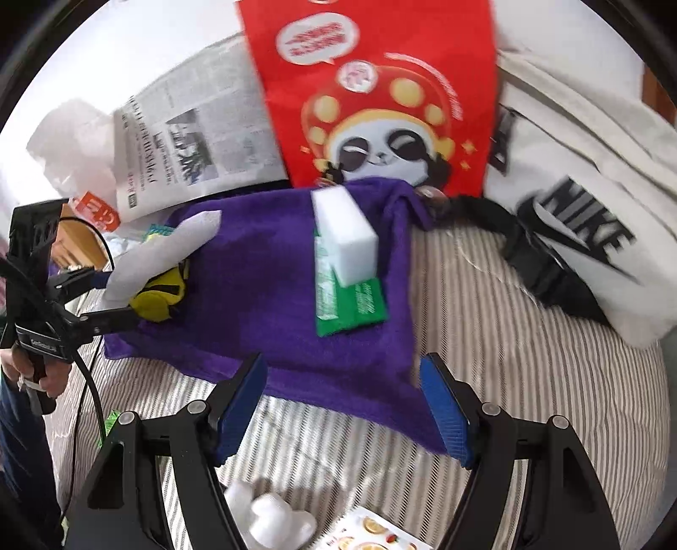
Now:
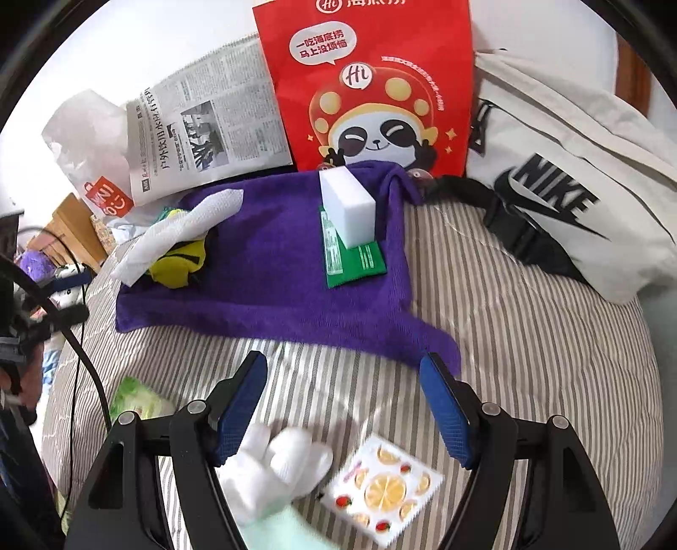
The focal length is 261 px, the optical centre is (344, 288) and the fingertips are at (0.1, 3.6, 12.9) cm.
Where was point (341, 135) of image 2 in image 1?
[340, 147]
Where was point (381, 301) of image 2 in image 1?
[379, 354]
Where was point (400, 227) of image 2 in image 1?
[404, 261]
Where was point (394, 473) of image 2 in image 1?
[380, 542]
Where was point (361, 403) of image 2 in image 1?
[349, 471]
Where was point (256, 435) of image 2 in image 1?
[239, 492]
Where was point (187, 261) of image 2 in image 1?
[164, 292]
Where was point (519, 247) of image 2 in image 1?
[541, 287]
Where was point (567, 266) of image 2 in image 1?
[592, 308]
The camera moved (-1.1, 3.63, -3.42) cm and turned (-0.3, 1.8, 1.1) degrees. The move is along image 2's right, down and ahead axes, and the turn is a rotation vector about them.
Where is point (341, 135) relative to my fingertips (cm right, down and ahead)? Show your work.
Match in image 1: (340, 147)
Lens distortion: noticeable, but triangulation still works here
Corrected for the turn = (340, 147) rotated by (0.3, -1.8, -1.1) degrees = (329, 145)
Shift in x = 329 − 341 = -12 px
Pixels from centre = 329 − 344 = -15 px
Depth = (focal length × move right − pixels from centre × move ahead) / shift = (261 × (-1.1) − (-15) × (-3.42)) / (-12) = (-287.1 − 51.3) / (-12) = -338.4 / (-12) = 28.2 cm
Right of the camera ≈ -0.4 cm
Down from the camera ≈ -18.8 cm
Offset = (right, down, depth) − fingertips = (-0.4, -18.8, 28.2) − (0.1, 3.6, 12.9) = (-0.5, -22.4, 15.3) cm
Between the fingers? no
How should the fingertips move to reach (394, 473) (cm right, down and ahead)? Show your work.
Match in image 1: (380, 542)
Lens distortion: too large to triangulate
Estimated depth ≈ 14.1 cm
Right of the camera ≈ 3.4 cm
Down from the camera ≈ 12.5 cm
Offset = (right, down, depth) − fingertips = (3.4, 12.5, 14.1) − (0.1, 3.6, 12.9) = (3.3, 8.9, 1.2) cm
Between the fingers? no
